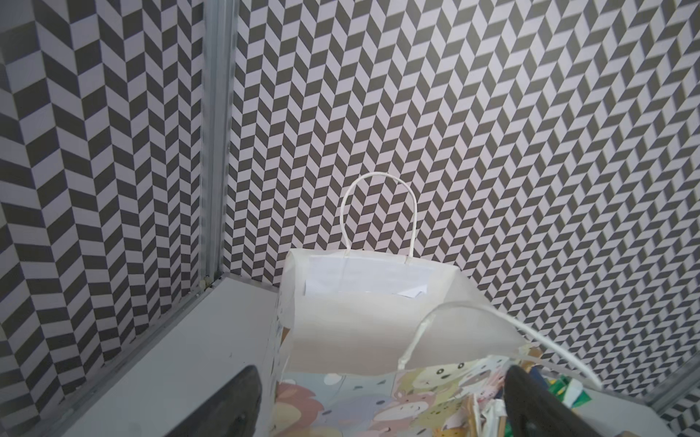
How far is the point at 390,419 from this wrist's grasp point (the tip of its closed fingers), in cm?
10.6

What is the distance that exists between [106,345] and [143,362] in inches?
2.50

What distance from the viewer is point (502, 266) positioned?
20.29 inches

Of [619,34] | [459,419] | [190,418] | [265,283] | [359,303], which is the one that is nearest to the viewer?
[190,418]

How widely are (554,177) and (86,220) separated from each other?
683 mm

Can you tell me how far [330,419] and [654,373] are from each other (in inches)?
35.29

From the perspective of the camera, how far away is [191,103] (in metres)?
0.375

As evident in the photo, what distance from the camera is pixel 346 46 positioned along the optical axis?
0.375m

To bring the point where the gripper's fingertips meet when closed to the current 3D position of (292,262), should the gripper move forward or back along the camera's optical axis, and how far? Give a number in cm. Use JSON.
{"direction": "forward", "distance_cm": 10.6}

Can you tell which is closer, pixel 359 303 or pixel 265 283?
pixel 359 303

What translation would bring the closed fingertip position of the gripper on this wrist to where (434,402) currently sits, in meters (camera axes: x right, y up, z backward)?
(0.046, -0.065, -0.085)

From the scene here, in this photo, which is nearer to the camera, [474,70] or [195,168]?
[474,70]

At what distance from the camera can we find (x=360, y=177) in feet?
1.484

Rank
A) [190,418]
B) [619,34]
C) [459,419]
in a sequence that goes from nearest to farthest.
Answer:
[190,418] < [459,419] < [619,34]

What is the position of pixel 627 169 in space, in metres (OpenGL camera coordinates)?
(0.451, 0.111, -0.432)

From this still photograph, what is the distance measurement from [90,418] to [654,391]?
1.131m

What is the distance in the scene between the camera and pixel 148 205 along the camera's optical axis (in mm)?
356

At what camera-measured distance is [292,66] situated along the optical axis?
1.273ft

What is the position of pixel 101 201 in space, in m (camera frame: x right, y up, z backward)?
(-0.323, 0.037, -0.293)

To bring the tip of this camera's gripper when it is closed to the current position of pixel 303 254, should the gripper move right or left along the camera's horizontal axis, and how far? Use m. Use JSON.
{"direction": "left", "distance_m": 0.058}

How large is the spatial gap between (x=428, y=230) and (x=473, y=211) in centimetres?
9.1

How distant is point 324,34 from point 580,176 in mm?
487

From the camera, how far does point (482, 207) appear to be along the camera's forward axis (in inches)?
18.44

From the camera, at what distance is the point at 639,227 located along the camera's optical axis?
1.551 feet

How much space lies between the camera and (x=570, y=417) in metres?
0.067

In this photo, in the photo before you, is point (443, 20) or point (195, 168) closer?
point (443, 20)

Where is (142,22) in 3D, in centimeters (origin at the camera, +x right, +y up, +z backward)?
(-25.9, 22.5, -27.8)
